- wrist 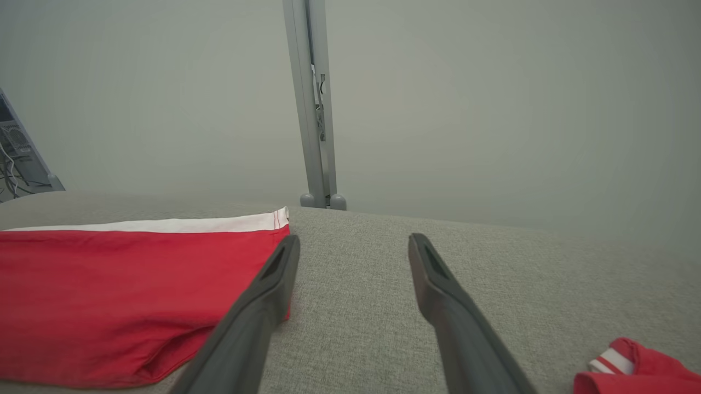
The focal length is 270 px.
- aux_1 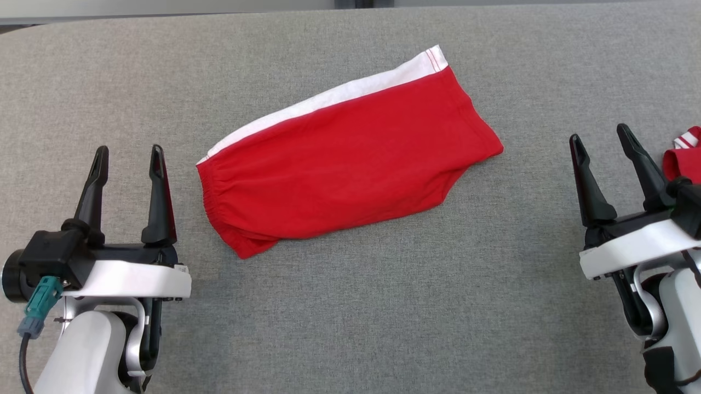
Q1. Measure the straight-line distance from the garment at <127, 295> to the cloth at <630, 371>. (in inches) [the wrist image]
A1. Around 12.7 in

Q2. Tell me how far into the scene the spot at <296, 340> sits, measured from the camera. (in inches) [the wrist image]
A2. Around 7.1 in

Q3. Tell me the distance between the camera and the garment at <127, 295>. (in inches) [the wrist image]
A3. Around 7.4 in

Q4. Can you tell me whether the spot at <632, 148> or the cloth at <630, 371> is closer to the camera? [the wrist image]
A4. The cloth at <630, 371>

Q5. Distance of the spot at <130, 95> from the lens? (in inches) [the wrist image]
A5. Around 25.7 in

